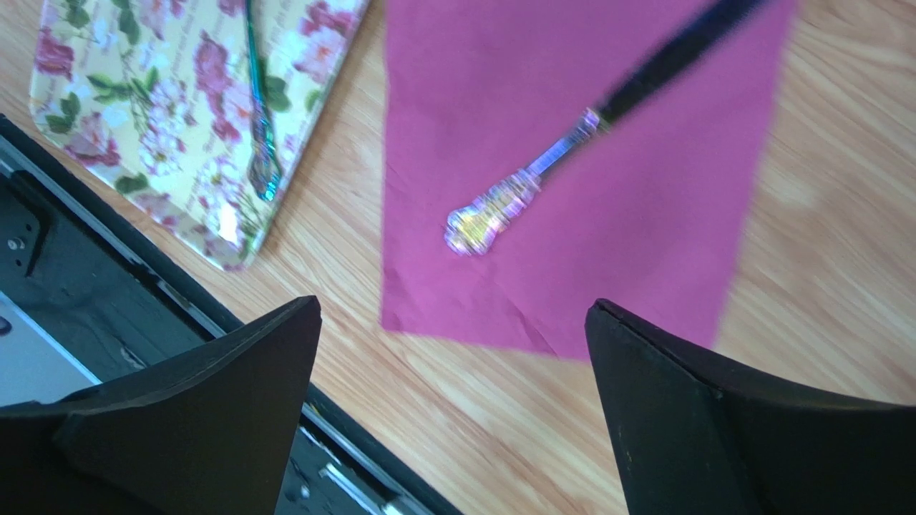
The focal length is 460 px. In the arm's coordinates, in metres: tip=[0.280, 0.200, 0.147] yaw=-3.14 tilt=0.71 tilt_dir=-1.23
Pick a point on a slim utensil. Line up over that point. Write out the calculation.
Slim utensil: pixel (517, 194)
Going straight down, the gripper lands at: (513, 239)
Offset right in the picture ≈ 0.001 m
Offset up in the picture ≈ 0.026 m
Picture right, in the arm's axes = (cos(yaw), sin(yaw)) = (cos(-3.14), sin(-3.14)) = (-1.000, -0.002)
Picture up, in the arm's axes = (-sin(yaw), cos(yaw)) = (0.002, -1.000)
Move = offset right × picture right + offset up × picture up = 0.001 × (-1.000, -0.002) + 0.026 × (0.002, -1.000) = (-0.001, -0.026) m
Goal = tip + move = (0.280, 0.200) + (-0.001, -0.026) = (0.279, 0.174) m
Distance to move = √((-0.001)² + (-0.026)²) = 0.026 m
Lined up before the move (within 0.02 m)? 0.026 ≥ 0.02, so no
